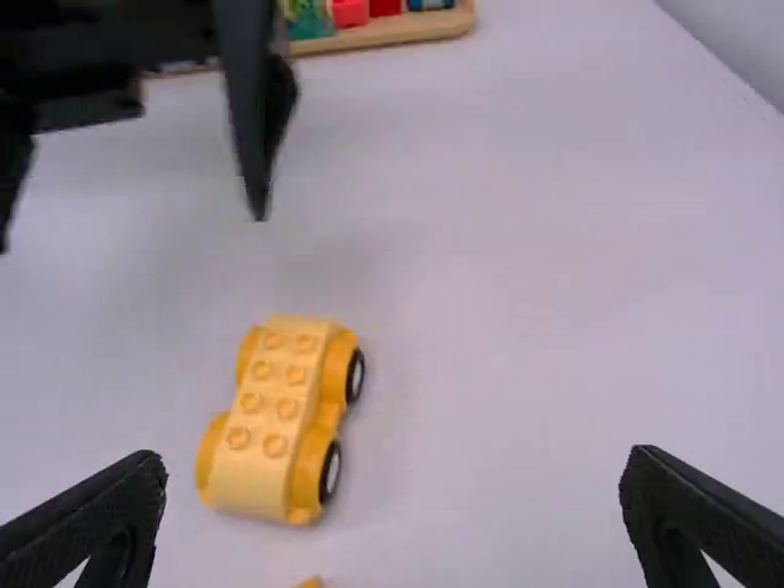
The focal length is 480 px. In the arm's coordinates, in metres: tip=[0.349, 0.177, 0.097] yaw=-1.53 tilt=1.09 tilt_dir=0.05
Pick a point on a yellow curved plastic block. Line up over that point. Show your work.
Yellow curved plastic block: at (271, 452)
Going straight down, the gripper lands at: (405, 570)
Offset right in the image ≈ -0.053 m
Offset up in the image ≈ 0.037 m
Image right, in the arm's axes = (cos(yaw), sin(yaw)) = (cos(-1.53), sin(-1.53)) = (0.041, -0.999)
Image up, in the arm's axes = (-sin(yaw), cos(yaw)) = (0.999, 0.041)
Move = offset right * image right + offset up * image up = -0.053 * (0.041, -0.999) + 0.037 * (0.999, 0.041) = (0.035, 0.054) m
Target = tip + move = (0.349, 0.177) + (0.035, 0.054) = (0.384, 0.231) m
Distance to move = sqrt(0.035^2 + 0.054^2) = 0.064 m
Lined up before the move (within 0.02 m)? 0.064 >= 0.02, so no
